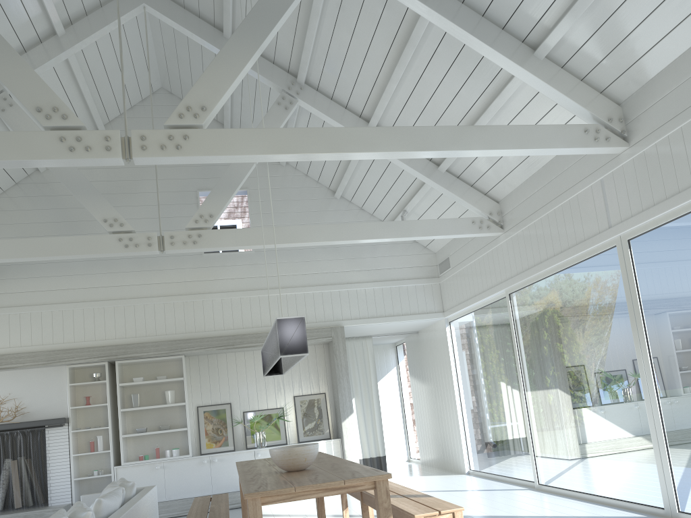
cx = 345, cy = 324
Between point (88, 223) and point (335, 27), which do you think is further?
point (88, 223)

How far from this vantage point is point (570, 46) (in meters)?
4.79

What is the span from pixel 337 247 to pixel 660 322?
5.25 meters

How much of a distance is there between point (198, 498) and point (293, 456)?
81.4 inches

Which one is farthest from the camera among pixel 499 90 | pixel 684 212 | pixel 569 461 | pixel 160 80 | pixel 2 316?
pixel 160 80

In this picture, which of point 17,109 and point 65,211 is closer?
point 17,109

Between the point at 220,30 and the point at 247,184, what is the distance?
8.15 ft

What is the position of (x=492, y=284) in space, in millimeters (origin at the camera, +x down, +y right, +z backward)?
(-506, 1891, -7664)

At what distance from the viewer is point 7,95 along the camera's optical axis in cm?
633

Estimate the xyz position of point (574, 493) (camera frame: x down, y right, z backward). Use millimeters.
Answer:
(1775, 2403, -6240)

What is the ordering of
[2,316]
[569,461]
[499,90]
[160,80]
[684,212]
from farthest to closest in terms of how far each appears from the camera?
[160,80] → [2,316] → [569,461] → [499,90] → [684,212]

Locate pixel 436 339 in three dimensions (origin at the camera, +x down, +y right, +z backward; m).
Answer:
(0.25, 1.50, -9.81)

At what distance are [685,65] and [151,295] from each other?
6897 millimetres

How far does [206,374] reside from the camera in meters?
8.85

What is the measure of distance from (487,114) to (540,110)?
0.52m

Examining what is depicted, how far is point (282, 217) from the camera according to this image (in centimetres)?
910

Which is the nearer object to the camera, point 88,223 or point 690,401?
point 690,401

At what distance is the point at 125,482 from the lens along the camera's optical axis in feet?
19.7

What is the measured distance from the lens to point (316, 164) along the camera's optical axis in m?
8.82

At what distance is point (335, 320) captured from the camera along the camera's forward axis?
355 inches

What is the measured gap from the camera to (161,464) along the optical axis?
8.26m

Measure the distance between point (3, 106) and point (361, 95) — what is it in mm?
3848

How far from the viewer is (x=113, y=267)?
850cm
